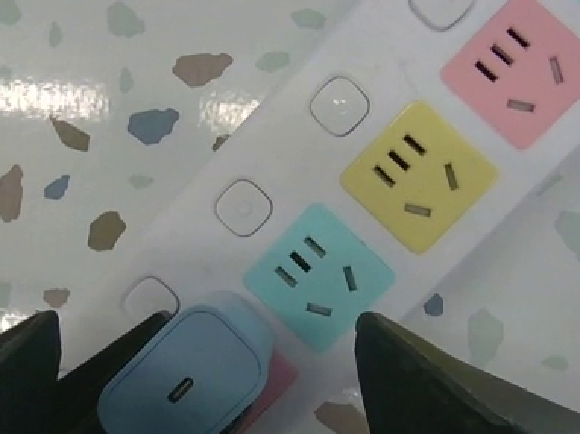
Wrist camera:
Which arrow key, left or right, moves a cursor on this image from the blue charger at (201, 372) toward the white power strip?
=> Right
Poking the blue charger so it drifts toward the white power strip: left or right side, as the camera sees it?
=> Left
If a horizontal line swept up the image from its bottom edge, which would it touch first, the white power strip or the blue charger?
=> The blue charger
